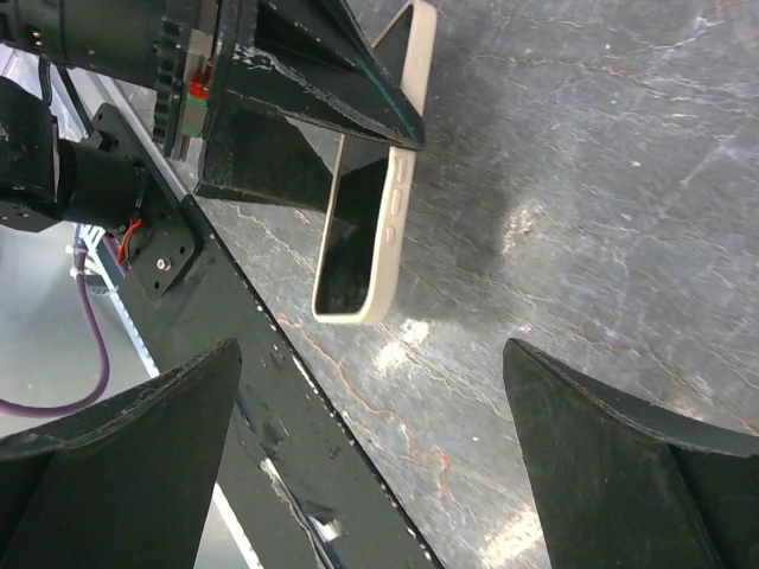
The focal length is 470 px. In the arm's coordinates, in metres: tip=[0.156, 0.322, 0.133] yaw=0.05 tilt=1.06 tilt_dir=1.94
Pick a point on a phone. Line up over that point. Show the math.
Phone: at (370, 237)
Going straight down, the gripper lands at: (482, 344)
Offset right in the picture ≈ -0.021 m
Offset up in the picture ≈ 0.045 m
Picture right, in the arm's axes = (cos(yaw), sin(yaw)) = (cos(0.05), sin(0.05)) = (0.999, 0.050)
Picture up, in the arm's axes = (-sin(yaw), cos(yaw)) = (-0.050, 0.999)
Move = offset right · picture right + offset up · picture up = -0.021 · (0.999, 0.050) + 0.045 · (-0.050, 0.999) = (-0.023, 0.044) m
Goal = tip + move = (0.156, 0.322) + (-0.023, 0.044) = (0.133, 0.366) m
Distance to move = √((-0.023)² + 0.044²) = 0.050 m
Lined up before the move (within 0.02 m)? 0.050 ≥ 0.02, so no
